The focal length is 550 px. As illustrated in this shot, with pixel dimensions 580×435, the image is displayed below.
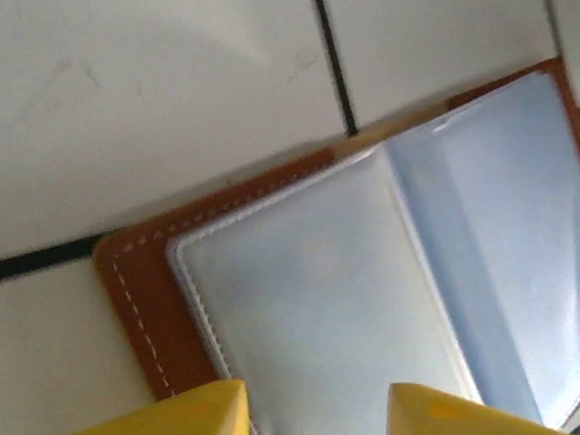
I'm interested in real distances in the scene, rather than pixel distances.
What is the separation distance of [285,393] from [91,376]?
0.04 m

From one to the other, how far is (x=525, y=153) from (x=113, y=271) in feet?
0.39

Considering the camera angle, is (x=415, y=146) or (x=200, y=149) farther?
(x=415, y=146)

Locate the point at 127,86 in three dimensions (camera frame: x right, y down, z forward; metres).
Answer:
(-0.032, -0.026, 0.108)

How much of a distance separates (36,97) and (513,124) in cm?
12.5

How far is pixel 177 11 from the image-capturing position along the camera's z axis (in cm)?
11.5

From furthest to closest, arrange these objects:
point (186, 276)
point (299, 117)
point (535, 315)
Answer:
point (535, 315), point (299, 117), point (186, 276)

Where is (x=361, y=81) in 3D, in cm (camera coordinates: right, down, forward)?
(1.8, -3.5, 13.9)

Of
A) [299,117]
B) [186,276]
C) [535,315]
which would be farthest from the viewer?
[535,315]

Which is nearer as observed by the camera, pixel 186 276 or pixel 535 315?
pixel 186 276

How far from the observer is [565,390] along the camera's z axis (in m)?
0.16

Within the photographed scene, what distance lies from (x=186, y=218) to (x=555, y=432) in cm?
7.4

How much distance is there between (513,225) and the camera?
5.94 inches

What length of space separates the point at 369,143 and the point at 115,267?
0.07 meters

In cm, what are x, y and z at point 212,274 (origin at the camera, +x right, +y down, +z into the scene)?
(-1.5, 1.1, 10.8)

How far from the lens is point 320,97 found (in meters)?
0.13

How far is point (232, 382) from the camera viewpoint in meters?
0.09

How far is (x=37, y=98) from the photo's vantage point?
0.327 feet

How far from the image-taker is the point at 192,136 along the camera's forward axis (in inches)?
4.49

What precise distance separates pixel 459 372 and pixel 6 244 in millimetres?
106

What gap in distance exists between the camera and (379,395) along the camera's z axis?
123mm

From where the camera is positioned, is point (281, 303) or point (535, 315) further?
point (535, 315)

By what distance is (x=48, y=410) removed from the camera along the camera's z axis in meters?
0.10
